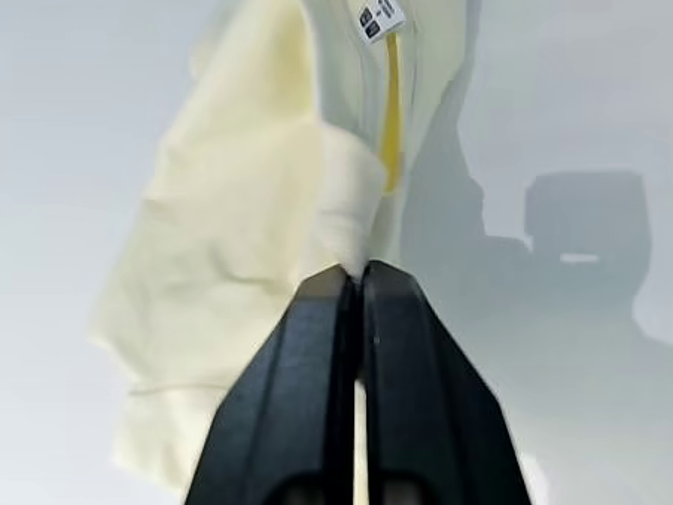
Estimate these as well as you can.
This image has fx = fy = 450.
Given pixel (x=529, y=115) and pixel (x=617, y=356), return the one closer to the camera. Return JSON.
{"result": "pixel (x=617, y=356)"}
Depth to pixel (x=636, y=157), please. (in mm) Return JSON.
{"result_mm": 191}
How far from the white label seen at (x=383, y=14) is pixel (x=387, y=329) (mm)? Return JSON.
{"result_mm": 142}
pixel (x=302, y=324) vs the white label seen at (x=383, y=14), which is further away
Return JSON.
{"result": "white label seen at (x=383, y=14)"}
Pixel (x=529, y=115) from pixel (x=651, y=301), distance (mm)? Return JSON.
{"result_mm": 108}
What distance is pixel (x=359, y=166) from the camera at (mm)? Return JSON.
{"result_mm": 104}
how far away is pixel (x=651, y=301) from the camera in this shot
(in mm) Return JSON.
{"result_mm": 168}
